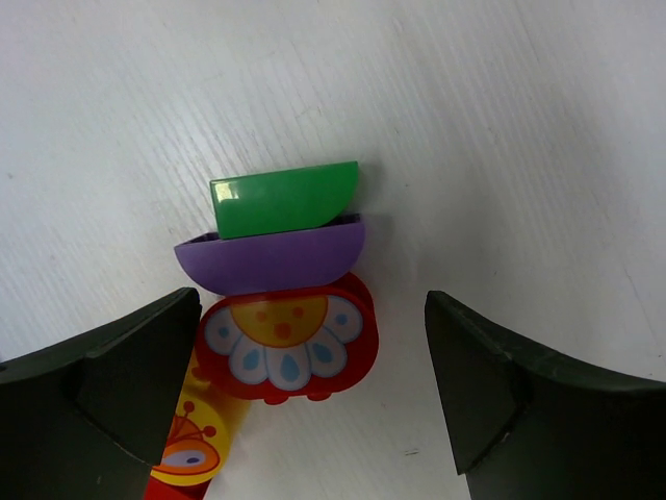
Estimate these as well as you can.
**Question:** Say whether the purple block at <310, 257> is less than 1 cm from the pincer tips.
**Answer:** No

